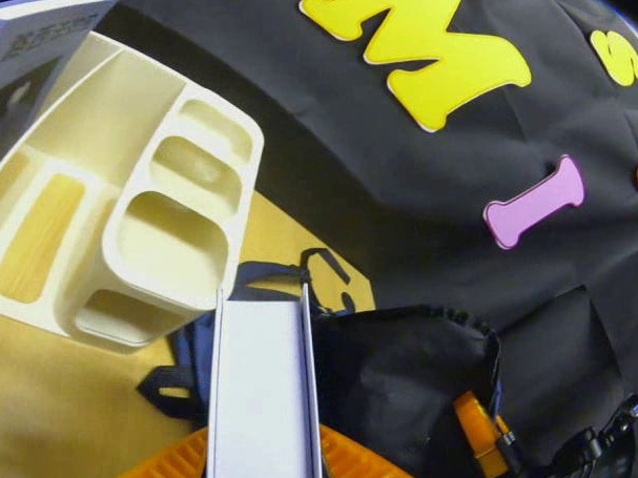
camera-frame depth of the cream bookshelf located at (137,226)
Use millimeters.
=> 206mm
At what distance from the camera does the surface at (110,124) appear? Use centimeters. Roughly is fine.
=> 28cm
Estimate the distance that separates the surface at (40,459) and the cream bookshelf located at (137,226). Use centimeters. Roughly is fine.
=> 22cm
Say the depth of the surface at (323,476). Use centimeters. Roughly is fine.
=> 9cm
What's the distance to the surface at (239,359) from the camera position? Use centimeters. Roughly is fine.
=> 12cm
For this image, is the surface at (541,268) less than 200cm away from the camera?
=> yes
